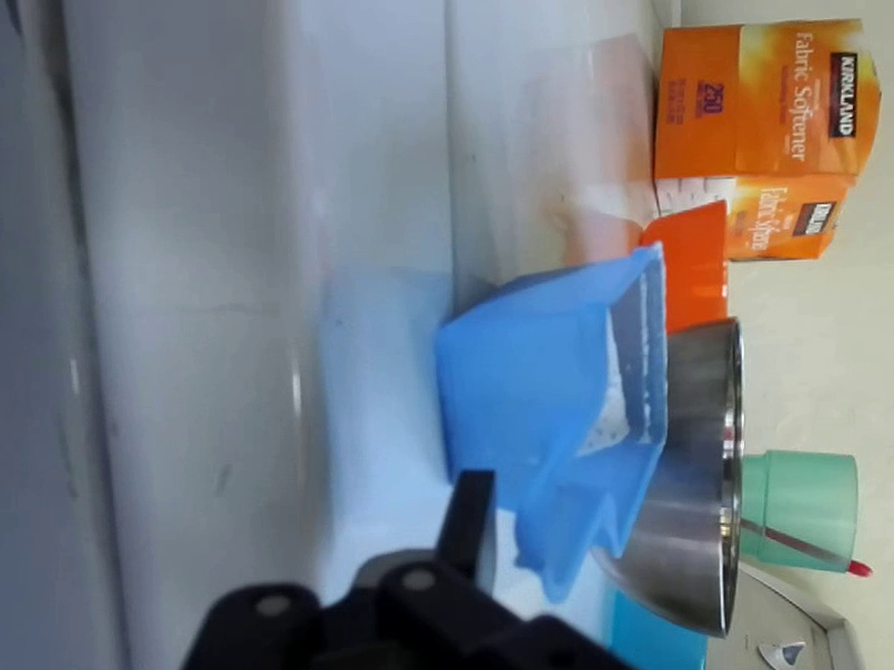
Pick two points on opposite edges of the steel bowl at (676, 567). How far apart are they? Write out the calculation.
True size: about 10.2 cm
Opposite edges: (662, 615), (688, 328)
Apparent size = sqrt((688 - 662)^2 + (615 - 328)^2) = 288 px
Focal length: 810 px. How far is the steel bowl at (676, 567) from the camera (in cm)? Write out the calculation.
Distance from the camera = focal length * true size / apparent size = 810 * 10.2 / 288 = 28.7 cm
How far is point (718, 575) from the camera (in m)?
0.262
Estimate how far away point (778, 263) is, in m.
0.802
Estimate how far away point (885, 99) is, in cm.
76.0
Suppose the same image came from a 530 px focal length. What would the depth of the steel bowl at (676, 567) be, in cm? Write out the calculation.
Distance from the camera = focal length * true size / apparent size = 530 * 10.2 / 288 = 18.8 cm
